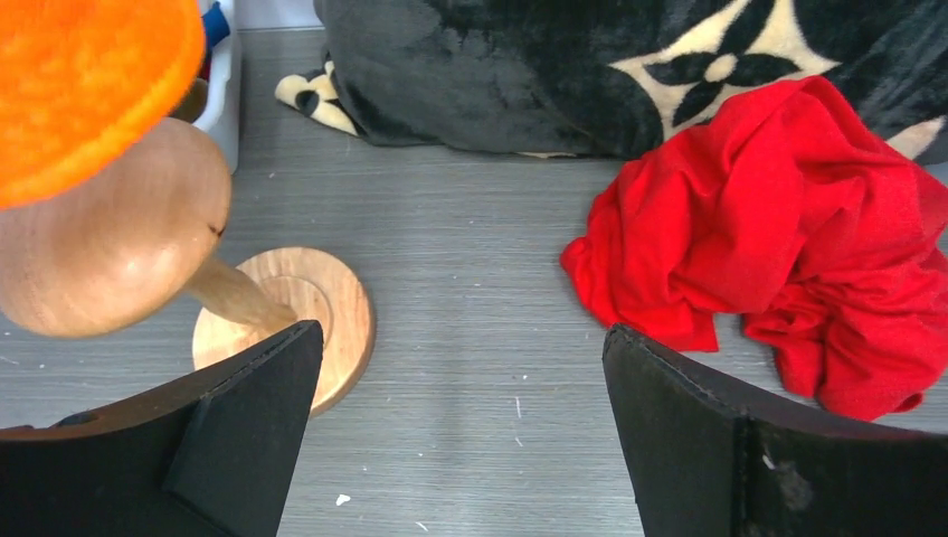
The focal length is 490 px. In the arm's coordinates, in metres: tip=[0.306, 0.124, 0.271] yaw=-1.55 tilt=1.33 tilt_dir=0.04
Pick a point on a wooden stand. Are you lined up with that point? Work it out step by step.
Wooden stand: pixel (106, 248)
Where the gripper would land if lowered vertically: (493, 439)
Gap right in the image ≈ -0.157 m
Gap up in the image ≈ 0.052 m
Image right, in the arm's axes = (cos(yaw), sin(yaw)) = (cos(-1.55), sin(-1.55)) = (0.021, -1.000)
Image up, in the arm's axes = (-sin(yaw), cos(yaw)) = (1.000, 0.021)
Move = gap right · image right + gap up · image up = -0.157 · (0.021, -1.000) + 0.052 · (1.000, 0.021) = (0.049, 0.158) m
Goal = tip + move = (0.306, 0.124) + (0.049, 0.158) = (0.355, 0.282) m
Length of the move = √(0.049² + 0.158²) = 0.165 m
Lined up (within 0.02 m)? 0.165 ≥ 0.02, so no
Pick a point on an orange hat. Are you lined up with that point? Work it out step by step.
Orange hat: pixel (100, 56)
Where the gripper would land if lowered vertically: (493, 439)
Gap right in the image ≈ -0.110 m
Gap up in the image ≈ 0.080 m
Image right, in the arm's axes = (cos(yaw), sin(yaw)) = (cos(-1.55), sin(-1.55)) = (0.021, -1.000)
Image up, in the arm's axes = (-sin(yaw), cos(yaw)) = (1.000, 0.021)
Move = gap right · image right + gap up · image up = -0.110 · (0.021, -1.000) + 0.080 · (1.000, 0.021) = (0.078, 0.112) m
Goal = tip + move = (0.306, 0.124) + (0.078, 0.112) = (0.384, 0.236) m
Length of the move = √(0.078² + 0.112²) = 0.136 m
Lined up (within 0.02 m)? 0.136 ≥ 0.02, so no
